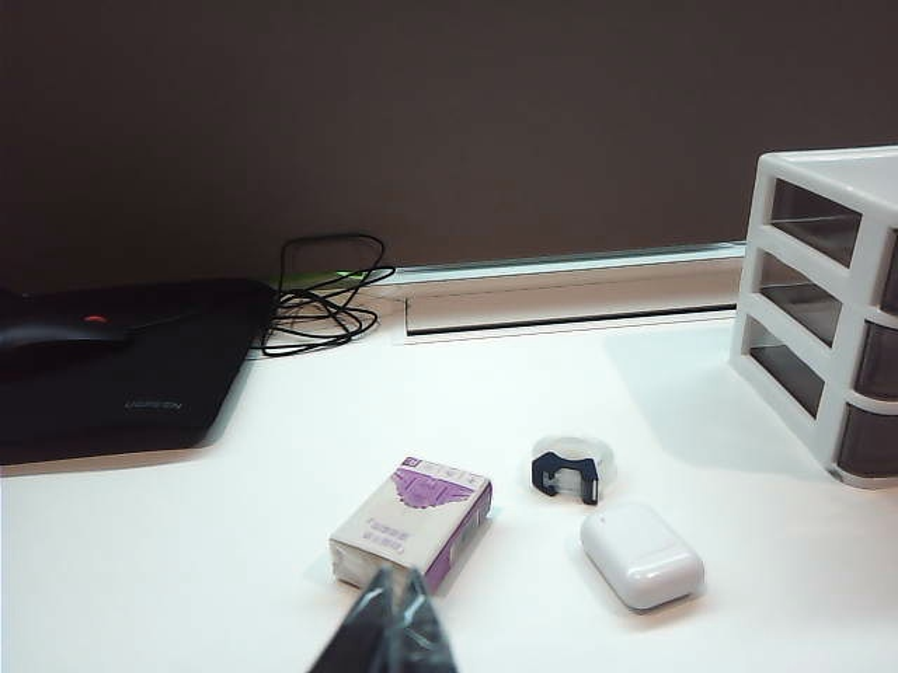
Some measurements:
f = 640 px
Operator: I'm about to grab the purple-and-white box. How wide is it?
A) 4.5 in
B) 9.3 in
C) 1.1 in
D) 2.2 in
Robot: D
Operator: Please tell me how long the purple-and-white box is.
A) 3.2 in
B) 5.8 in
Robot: A
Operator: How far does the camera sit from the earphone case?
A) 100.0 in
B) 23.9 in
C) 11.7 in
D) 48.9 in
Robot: C
